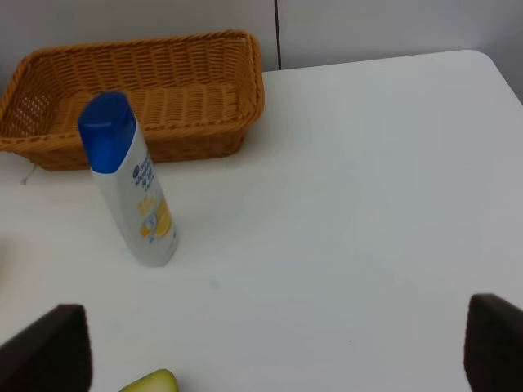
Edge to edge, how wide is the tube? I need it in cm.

4.6 centimeters

